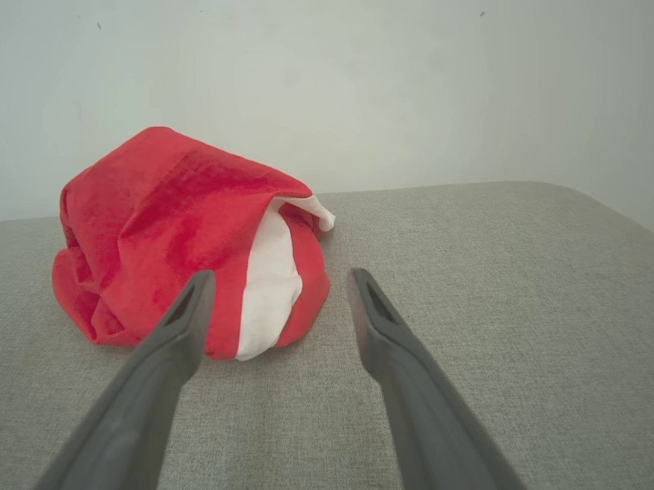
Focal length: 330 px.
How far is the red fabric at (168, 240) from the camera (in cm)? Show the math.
Actual span ≈ 14.2 cm
Endpoints: (128, 345), (205, 144)
Span in the image = √((205 - 128)² + (345 - 144)²) = 215 px
Distance = focal length × actual span / span in the image = 330 × 14.2 / 215 = 21.8 cm
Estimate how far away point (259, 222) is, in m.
0.23
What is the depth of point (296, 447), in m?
0.17
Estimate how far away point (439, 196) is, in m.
0.41
